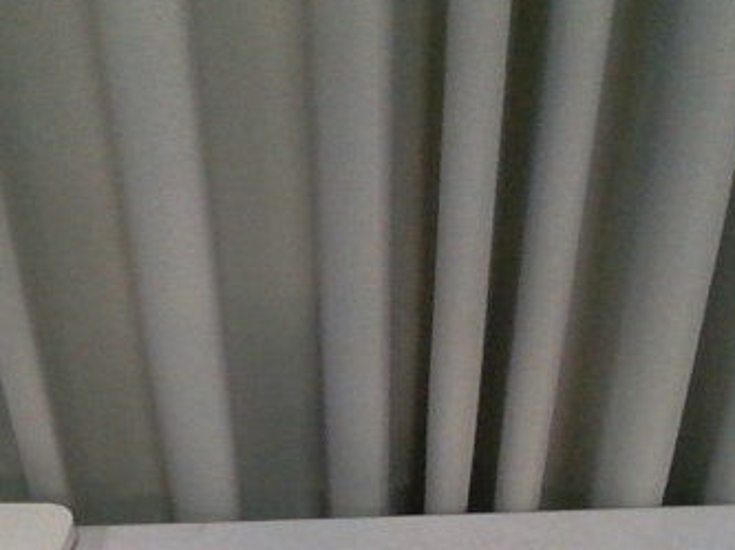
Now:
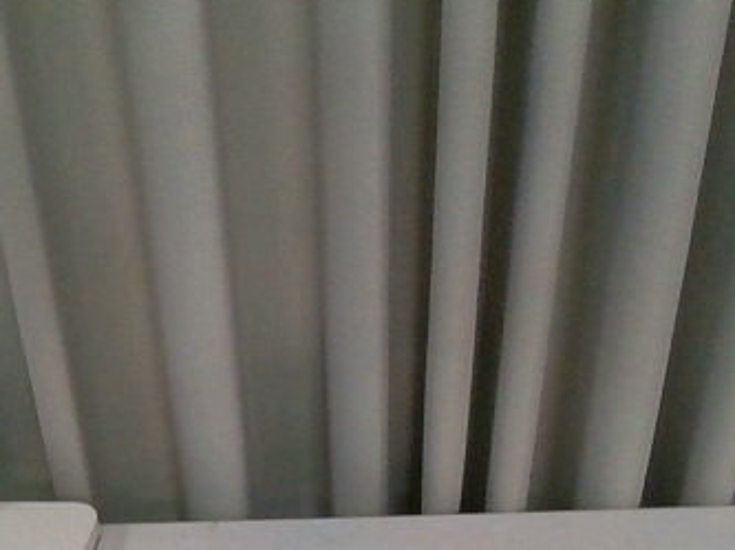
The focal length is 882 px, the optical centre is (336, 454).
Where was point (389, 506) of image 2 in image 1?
[391, 506]
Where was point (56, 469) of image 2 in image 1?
[29, 466]
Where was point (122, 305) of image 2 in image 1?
[99, 289]
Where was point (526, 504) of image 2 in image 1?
[539, 503]
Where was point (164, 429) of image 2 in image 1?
[147, 422]
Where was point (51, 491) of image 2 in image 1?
[25, 489]
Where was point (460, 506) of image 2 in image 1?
[467, 505]
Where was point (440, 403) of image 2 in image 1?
[446, 395]
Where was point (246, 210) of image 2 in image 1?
[232, 184]
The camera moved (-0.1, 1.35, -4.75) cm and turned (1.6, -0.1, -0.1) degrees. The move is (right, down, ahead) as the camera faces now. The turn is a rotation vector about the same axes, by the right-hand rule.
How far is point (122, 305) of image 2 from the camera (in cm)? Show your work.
Match in image 1: (99, 289)
Lens distortion: small
Corrected for the turn = (99, 289) rotated by (-1.6, 0.1, 0.1) degrees = (102, 314)
Parallax in x = 102 - 122 = -20 px
Pixels from centre = 102 - 336 = -234 px
Depth = (focal length · move right - pixels from centre · move ahead) / parallax = (882 · (-0.1) - (-234) · (-4.75)) / (-20) = (-88.2 - 1111.5) / (-20) = -1199.7 / (-20) = 60.0 cm
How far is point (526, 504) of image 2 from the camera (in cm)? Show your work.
Match in image 1: (539, 503)
Lens distortion: small
Corrected for the turn = (539, 503) rotated by (-1.6, 0.1, 0.1) degrees = (541, 528)
Parallax in y = 528 - 504 = 24 px
Pixels from centre = 528 - 454 = 74 px
Depth = (focal length · move down - pixels from centre · move ahead) / parallax = (882 · 1.35 - 74 · (-4.75)) / 24 = (1190.7 - (-351.5)) / 24 = 1542.2 / 24 = 64.3 cm
